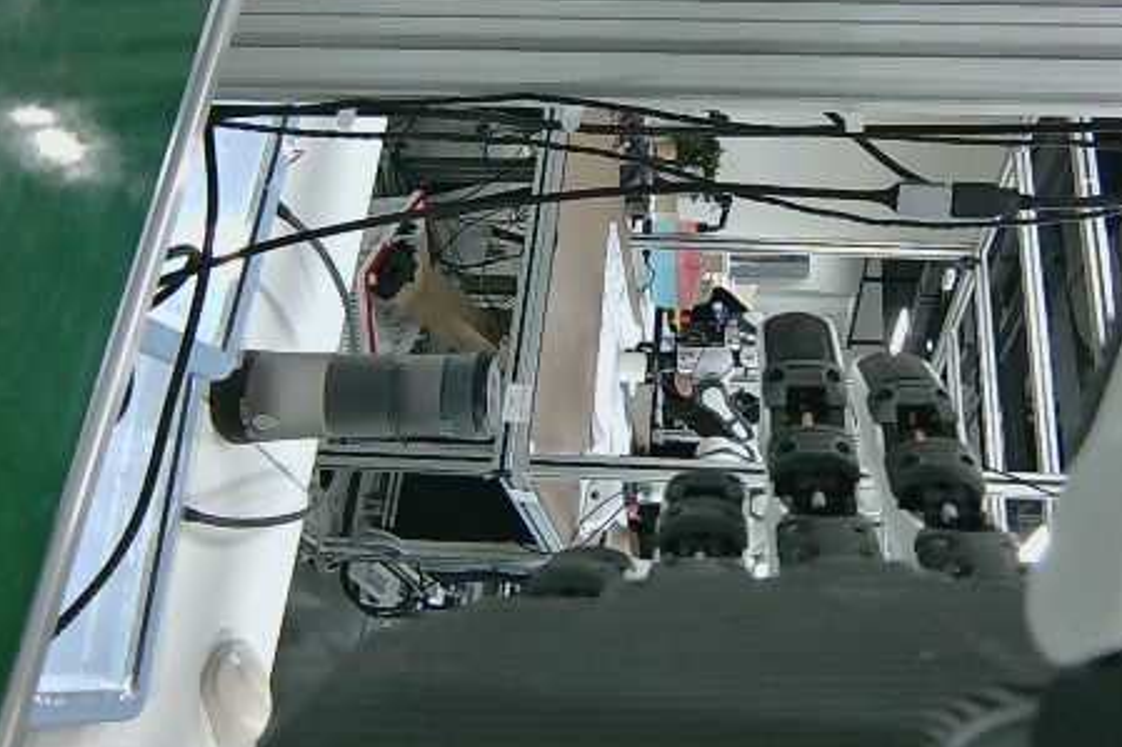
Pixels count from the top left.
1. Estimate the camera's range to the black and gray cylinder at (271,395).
It's about 0.952m away.
